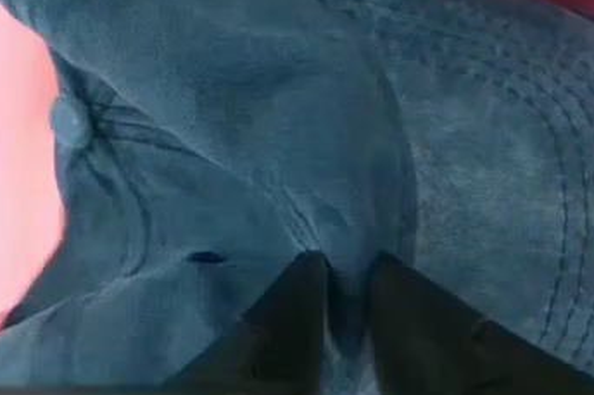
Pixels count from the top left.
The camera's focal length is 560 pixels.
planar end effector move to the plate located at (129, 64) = can't see any plate
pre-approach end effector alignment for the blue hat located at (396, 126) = right 1.0cm, up 2.7cm
